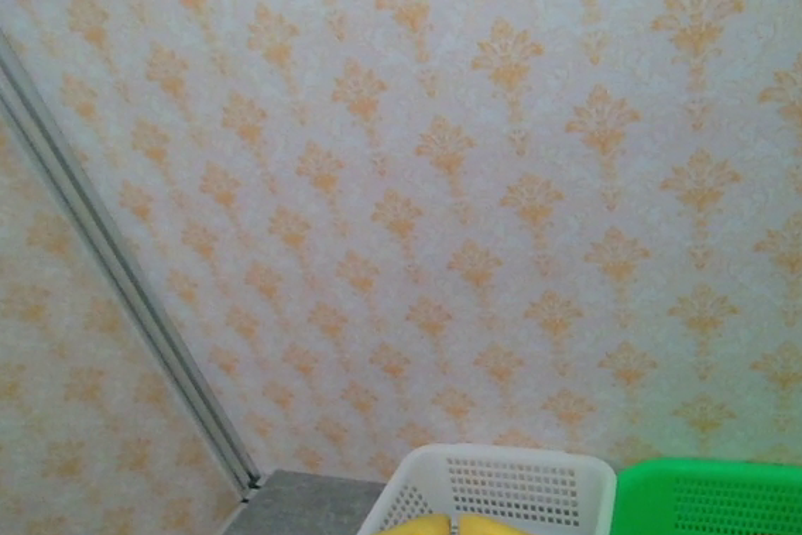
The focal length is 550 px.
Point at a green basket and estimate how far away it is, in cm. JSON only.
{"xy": [688, 507], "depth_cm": 60.5}
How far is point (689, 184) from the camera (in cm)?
45.0
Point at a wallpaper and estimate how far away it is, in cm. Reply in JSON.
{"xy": [585, 226], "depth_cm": 50.2}
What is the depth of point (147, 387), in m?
0.792
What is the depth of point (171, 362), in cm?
80.2
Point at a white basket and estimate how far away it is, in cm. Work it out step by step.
Position in the image: (554, 494)
Endpoints: (386, 488), (611, 509)
Apparent span = sqrt((611 - 386)^2 + (509 - 488)^2) = 226 px
Actual span: about 26.3 cm
Depth = focal length * actual span / apparent span = 550 * 26.3 / 226 = 64.0 cm
